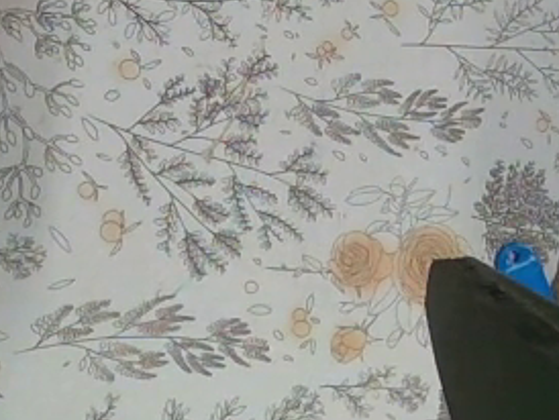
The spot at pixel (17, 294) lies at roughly 31.5 cm from the camera.
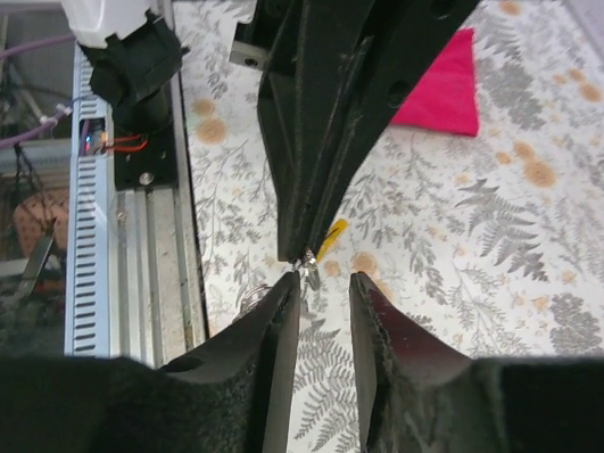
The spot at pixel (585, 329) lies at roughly 50.2 cm from the camera.
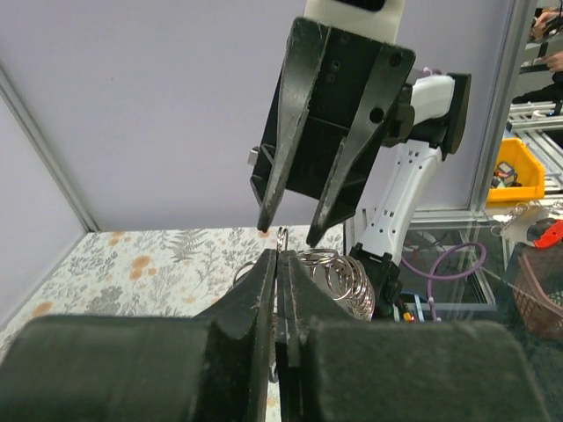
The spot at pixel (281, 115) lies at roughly 17.8 cm from the camera.
